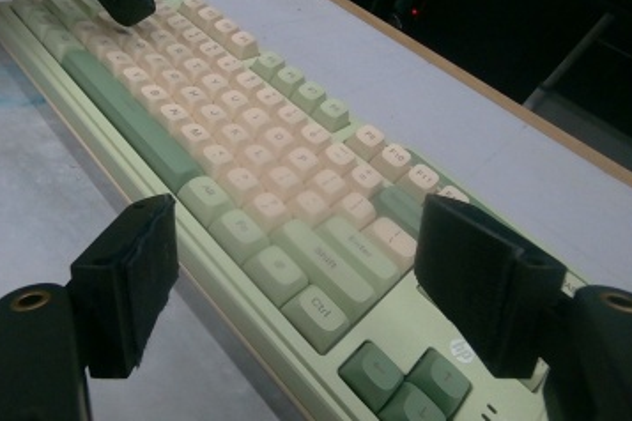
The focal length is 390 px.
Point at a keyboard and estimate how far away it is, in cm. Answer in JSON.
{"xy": [202, 121], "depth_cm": 20.9}
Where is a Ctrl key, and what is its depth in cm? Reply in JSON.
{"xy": [312, 312], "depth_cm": 14.5}
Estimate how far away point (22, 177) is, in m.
0.188
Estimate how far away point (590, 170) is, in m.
0.349
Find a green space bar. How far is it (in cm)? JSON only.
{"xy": [169, 160], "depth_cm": 18.1}
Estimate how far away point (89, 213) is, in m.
0.184
